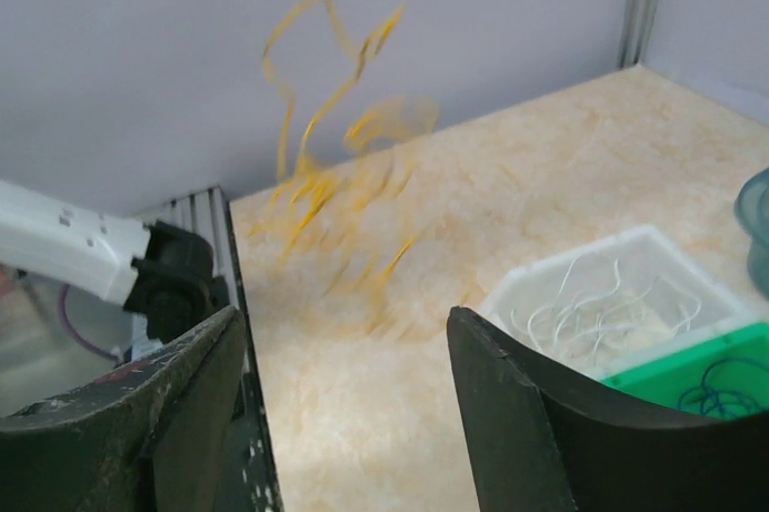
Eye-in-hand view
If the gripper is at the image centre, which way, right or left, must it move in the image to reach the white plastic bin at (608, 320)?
right
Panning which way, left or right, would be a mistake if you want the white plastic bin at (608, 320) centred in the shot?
left
